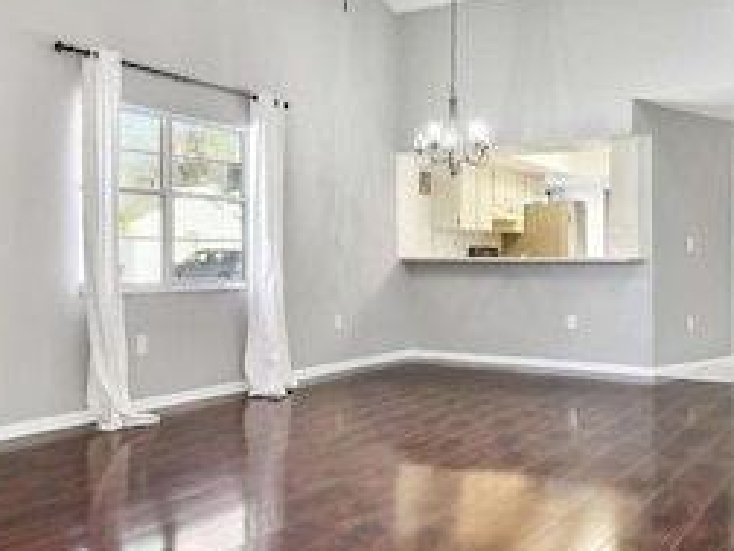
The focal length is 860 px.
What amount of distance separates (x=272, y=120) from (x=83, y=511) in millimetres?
3620

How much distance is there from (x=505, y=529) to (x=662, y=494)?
95 cm

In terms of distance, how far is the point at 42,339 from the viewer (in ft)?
15.5

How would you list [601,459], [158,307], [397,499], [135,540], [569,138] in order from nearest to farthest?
[135,540] → [397,499] → [601,459] → [158,307] → [569,138]

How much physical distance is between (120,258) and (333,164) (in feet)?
8.35

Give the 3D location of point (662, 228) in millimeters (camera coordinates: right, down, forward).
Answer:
(2374, -390, 7547)

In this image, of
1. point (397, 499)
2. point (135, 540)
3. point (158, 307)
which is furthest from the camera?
point (158, 307)

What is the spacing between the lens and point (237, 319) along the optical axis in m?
6.23

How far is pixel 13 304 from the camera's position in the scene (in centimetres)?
456

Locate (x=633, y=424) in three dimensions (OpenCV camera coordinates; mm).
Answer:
(1548, 890, 5473)

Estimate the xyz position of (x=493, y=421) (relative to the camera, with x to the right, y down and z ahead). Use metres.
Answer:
(0.74, 0.90, 5.48)

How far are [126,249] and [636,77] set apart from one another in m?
4.36

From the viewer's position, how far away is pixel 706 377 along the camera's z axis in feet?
24.2

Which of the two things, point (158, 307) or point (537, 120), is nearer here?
point (158, 307)

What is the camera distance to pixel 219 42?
236 inches

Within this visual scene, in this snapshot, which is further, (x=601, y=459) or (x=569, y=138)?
(x=569, y=138)

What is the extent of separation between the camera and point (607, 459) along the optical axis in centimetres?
455

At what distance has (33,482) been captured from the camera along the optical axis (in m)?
3.76

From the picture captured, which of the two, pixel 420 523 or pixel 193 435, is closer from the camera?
pixel 420 523

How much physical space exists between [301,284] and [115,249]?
220cm

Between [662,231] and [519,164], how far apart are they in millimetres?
1956

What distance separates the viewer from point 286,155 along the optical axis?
6757 millimetres

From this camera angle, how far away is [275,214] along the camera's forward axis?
6301mm
